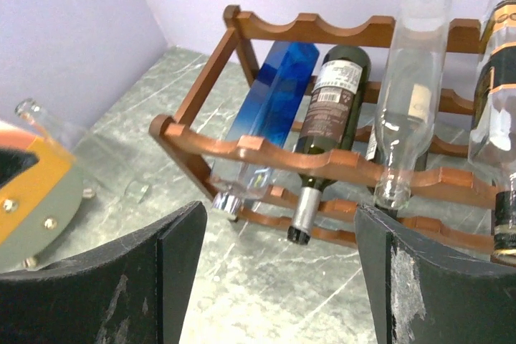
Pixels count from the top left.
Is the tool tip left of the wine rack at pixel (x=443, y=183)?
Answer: yes
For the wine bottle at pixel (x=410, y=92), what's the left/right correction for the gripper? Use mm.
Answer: 115 to the right
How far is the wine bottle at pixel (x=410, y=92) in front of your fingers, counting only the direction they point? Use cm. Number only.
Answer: 15.9
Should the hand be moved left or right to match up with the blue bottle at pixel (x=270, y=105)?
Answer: left
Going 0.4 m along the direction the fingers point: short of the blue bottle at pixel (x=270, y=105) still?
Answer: no
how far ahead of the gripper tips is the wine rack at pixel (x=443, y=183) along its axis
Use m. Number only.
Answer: 0.079
